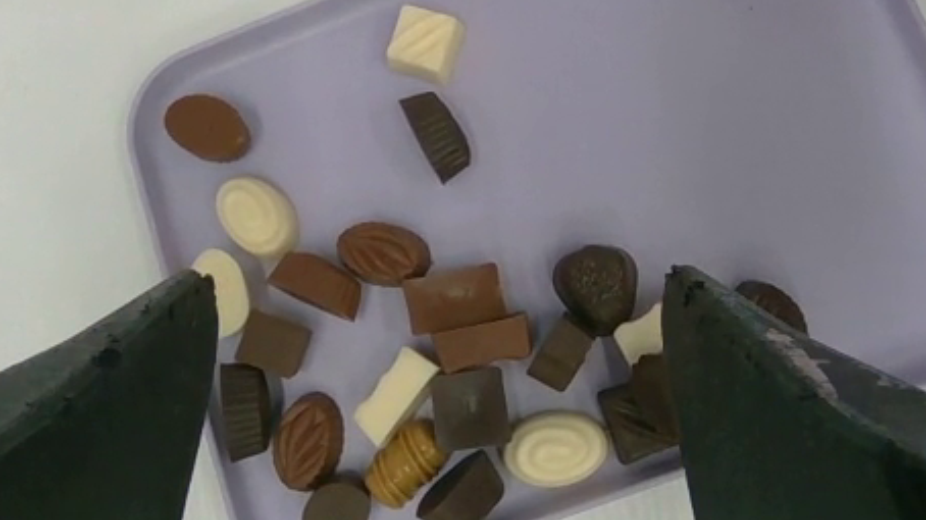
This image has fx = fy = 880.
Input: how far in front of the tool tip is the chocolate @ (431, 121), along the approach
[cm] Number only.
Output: 15.7
